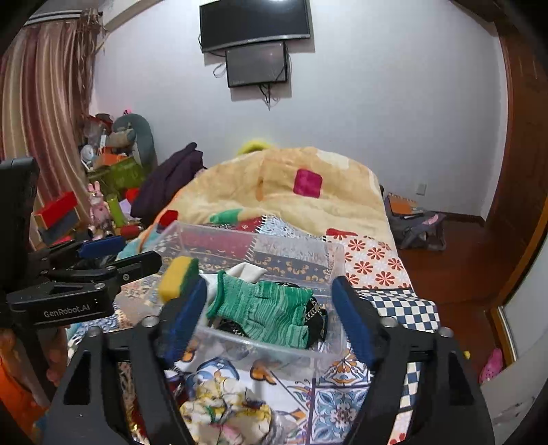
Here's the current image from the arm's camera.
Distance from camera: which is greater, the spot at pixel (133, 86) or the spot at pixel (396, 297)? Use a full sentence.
Depth comparison of the spot at pixel (133, 86) and the spot at pixel (396, 297): the farther is the spot at pixel (133, 86).
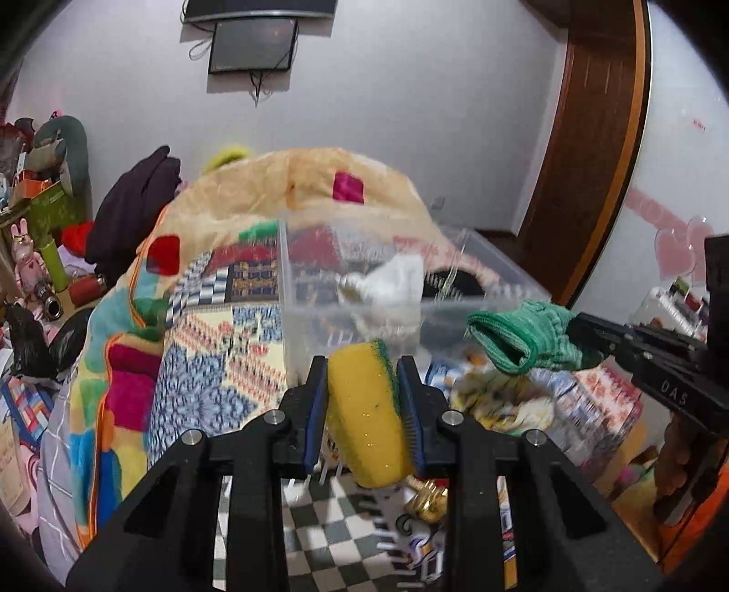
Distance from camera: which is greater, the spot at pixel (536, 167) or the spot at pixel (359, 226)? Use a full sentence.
Depth comparison of the spot at pixel (536, 167) and the spot at pixel (359, 226): the farther is the spot at pixel (536, 167).
